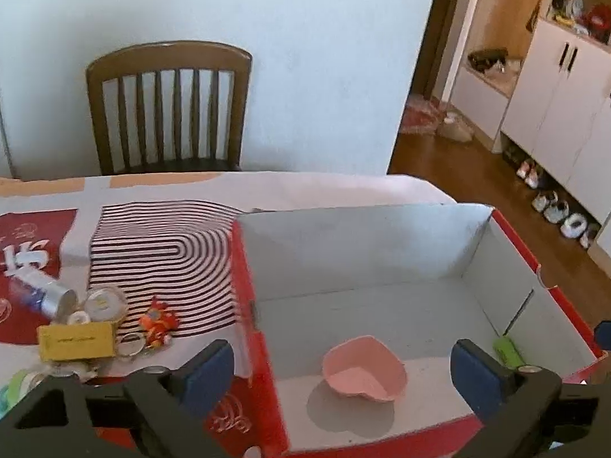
Prompt: Is the matt pink dish's width under 0.16 meters?
Response: Yes.

Prompt: How far is the yellow box at [91, 338] to the matt pink dish at [361, 367]? (in m) Digits only.
Response: 0.245

Prompt: Need the closer of the matt pink dish and the yellow box to the camera.
Response: yellow box

